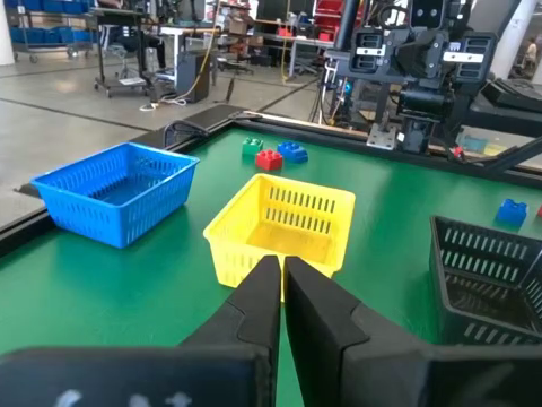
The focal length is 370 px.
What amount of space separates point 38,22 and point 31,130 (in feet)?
6.716

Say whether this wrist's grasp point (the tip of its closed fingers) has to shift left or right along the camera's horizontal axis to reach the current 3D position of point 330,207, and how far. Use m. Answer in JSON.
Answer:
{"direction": "right", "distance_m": 0.068}

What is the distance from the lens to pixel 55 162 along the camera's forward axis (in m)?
2.079

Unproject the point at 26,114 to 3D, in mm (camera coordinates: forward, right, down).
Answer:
(2663, -1863, -676)

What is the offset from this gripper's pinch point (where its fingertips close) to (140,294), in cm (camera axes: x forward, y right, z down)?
(22.9, -12.8, 6.6)

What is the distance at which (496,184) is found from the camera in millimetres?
652

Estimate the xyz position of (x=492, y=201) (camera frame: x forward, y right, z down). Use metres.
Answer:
(0.597, 0.350, -0.002)

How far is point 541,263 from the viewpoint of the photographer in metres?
0.386

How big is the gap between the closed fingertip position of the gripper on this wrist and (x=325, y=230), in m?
0.359

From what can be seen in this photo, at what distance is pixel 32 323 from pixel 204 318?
14.7 cm

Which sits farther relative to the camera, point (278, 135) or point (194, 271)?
point (278, 135)

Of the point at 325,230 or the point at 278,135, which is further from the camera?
the point at 278,135

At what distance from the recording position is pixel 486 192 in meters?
0.622

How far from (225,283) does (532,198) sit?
0.555 meters

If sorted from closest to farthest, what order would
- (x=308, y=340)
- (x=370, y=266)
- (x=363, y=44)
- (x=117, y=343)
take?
(x=308, y=340), (x=117, y=343), (x=370, y=266), (x=363, y=44)

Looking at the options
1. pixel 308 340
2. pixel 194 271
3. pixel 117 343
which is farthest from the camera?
pixel 194 271

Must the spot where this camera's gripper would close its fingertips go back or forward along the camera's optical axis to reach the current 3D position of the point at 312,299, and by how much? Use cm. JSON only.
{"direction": "back", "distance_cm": 3.3}

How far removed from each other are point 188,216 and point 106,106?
9.526ft

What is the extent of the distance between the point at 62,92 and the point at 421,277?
141.25 inches

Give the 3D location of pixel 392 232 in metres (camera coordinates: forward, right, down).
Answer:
(0.494, 0.160, 0.038)

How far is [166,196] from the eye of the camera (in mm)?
425

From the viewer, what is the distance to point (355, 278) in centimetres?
40.1

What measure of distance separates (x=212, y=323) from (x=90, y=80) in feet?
13.442

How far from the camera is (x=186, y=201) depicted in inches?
19.32

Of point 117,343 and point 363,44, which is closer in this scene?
point 117,343

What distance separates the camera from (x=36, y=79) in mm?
3430

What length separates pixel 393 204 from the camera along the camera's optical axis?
1.833 feet
